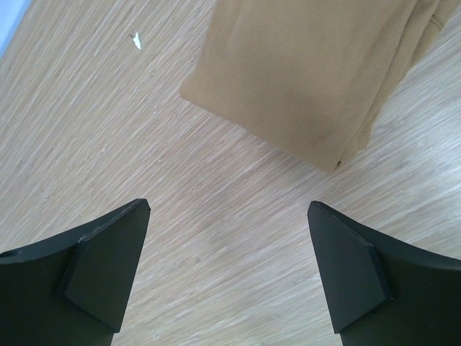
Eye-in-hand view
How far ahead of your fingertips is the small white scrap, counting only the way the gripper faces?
260 millimetres
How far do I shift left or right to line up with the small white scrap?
115 millimetres to the left
